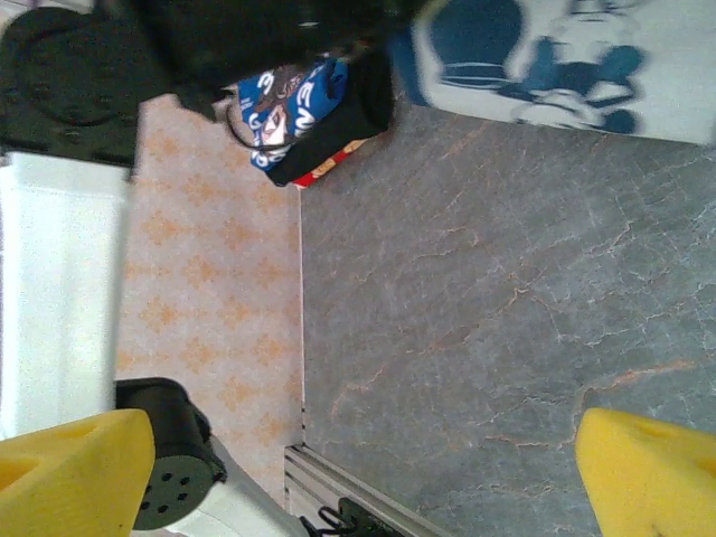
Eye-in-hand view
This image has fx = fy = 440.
- Which of these is closer to the viewer: the spot at <143, 435> or the spot at <71, 271>? Answer in a sentence.
- In the depth comparison of the spot at <143, 435> and the spot at <71, 271>, the closer one is the spot at <143, 435>.
